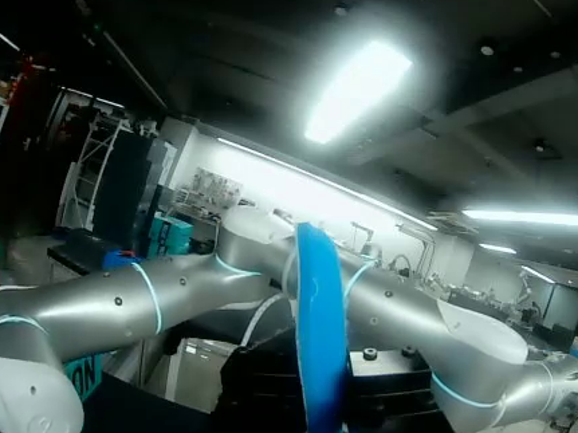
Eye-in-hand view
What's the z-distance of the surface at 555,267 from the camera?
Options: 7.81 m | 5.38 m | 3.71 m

3.71 m

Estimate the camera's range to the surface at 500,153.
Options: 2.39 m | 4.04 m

2.39 m

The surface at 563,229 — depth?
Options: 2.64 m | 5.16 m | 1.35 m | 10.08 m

2.64 m

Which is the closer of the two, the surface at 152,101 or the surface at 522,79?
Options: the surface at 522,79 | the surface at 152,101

the surface at 522,79

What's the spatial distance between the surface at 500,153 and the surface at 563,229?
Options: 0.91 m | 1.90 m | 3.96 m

1.90 m

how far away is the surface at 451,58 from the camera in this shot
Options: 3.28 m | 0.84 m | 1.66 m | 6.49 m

1.66 m

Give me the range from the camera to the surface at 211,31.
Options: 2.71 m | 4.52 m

2.71 m

